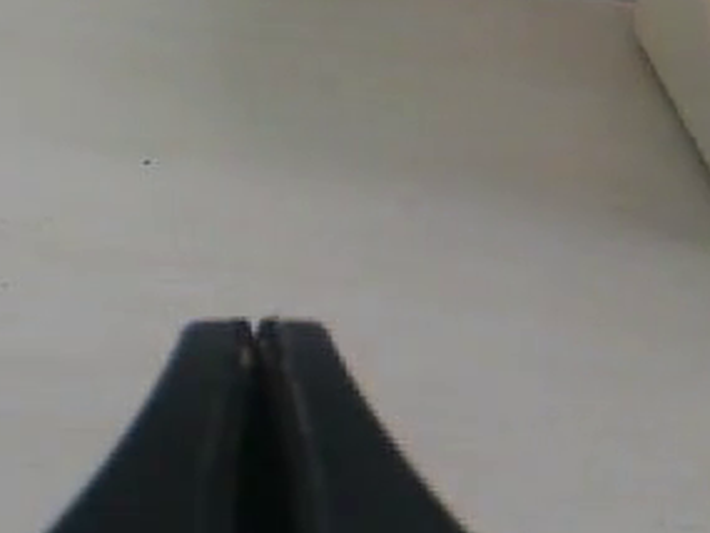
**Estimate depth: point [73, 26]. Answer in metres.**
The camera is 0.578 m from point [73, 26].

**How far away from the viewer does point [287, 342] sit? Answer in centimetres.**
11.1 cm or so.

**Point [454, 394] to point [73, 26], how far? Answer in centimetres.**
Approximately 28.2 cm.

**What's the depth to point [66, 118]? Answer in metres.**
Its depth is about 0.513 m.

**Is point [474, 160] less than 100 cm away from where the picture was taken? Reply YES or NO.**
YES

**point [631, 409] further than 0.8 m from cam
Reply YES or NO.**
NO

